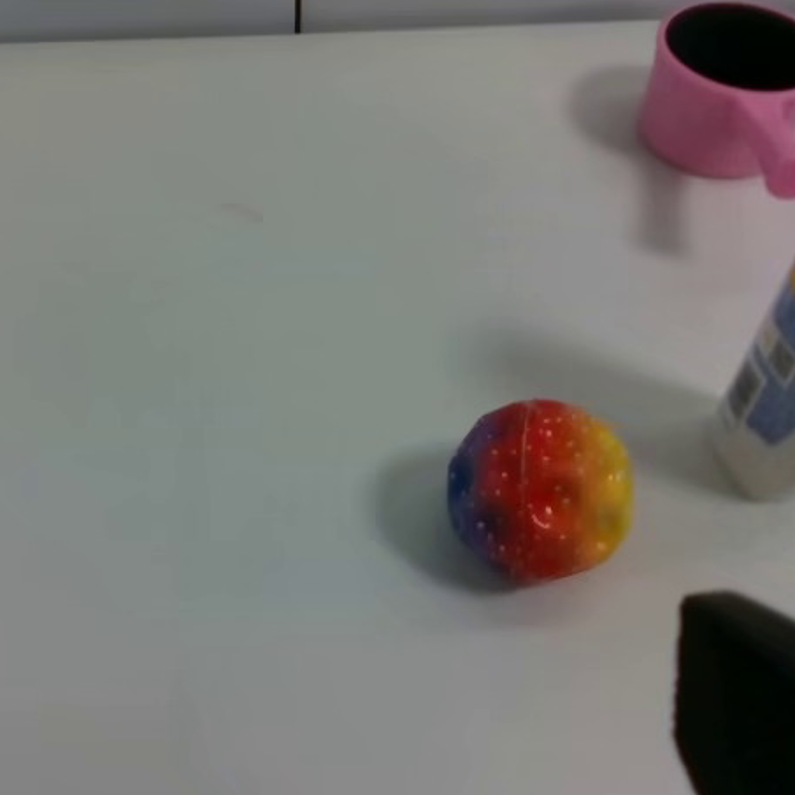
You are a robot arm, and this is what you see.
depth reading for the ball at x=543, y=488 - 37.0 centimeters
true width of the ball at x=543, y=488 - 6.4 centimeters
